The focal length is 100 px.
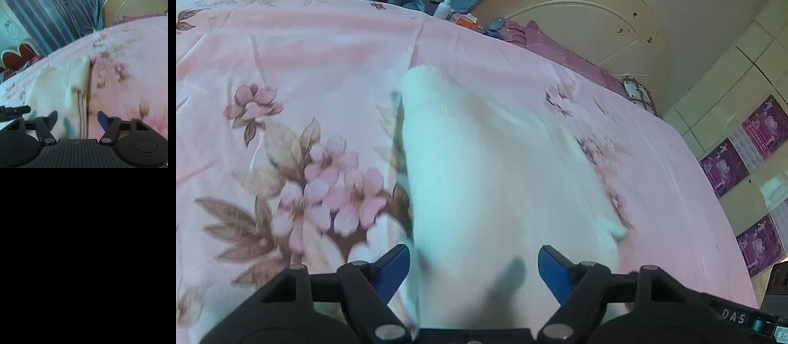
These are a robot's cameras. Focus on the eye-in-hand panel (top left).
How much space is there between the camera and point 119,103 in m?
0.173

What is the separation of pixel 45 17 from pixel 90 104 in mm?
1552

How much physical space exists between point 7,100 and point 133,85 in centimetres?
58.7

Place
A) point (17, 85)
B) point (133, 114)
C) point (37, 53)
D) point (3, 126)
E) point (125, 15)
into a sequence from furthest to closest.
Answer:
point (37, 53)
point (125, 15)
point (17, 85)
point (3, 126)
point (133, 114)

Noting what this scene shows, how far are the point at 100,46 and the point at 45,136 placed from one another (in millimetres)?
347

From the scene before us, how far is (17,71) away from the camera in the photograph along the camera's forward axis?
139.8 centimetres

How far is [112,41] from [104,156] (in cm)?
36.1

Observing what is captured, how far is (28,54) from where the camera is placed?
5.219 ft

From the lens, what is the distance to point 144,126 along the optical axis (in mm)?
66

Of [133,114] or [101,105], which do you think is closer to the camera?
[133,114]

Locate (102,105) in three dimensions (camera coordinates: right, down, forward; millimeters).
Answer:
(37, 42, 186)

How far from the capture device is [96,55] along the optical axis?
310mm

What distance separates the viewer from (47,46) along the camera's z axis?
4.841 ft

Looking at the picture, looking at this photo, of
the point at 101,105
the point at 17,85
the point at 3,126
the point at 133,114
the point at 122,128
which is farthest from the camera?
the point at 17,85

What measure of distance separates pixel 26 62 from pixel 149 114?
6.634ft

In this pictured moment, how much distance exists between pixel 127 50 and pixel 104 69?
0.327 feet

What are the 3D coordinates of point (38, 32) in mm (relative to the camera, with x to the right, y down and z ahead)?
(-722, -851, 1283)

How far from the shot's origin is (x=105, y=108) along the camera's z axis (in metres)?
0.179

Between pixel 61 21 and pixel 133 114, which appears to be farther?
pixel 61 21

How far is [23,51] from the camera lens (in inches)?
60.41

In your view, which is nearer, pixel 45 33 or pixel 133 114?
pixel 133 114

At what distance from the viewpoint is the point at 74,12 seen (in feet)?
3.682

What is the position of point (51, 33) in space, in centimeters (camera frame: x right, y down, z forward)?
(-50.7, -82.5, 133.1)
